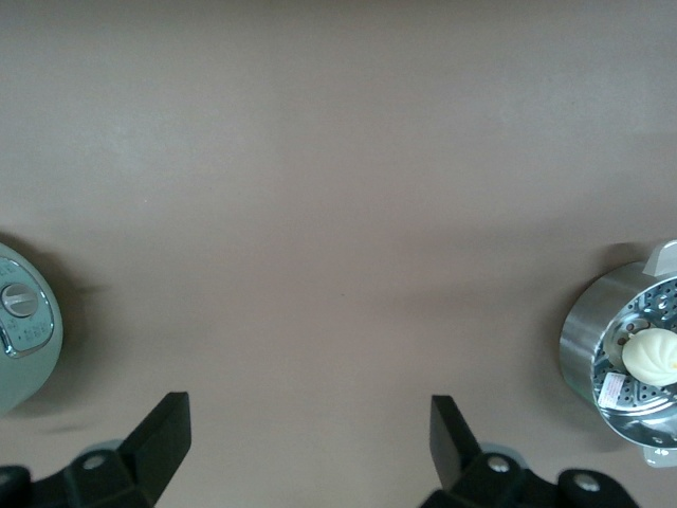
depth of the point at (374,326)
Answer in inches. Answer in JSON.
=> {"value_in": 22.2}
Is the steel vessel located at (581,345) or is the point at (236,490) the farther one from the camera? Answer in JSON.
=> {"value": "point at (236,490)"}
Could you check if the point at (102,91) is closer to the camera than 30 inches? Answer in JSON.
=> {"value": true}
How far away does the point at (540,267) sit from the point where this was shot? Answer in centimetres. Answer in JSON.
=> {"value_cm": 55.5}
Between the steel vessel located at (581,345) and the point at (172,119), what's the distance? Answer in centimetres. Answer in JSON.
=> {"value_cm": 59.1}
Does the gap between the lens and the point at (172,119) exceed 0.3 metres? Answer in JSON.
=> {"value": true}
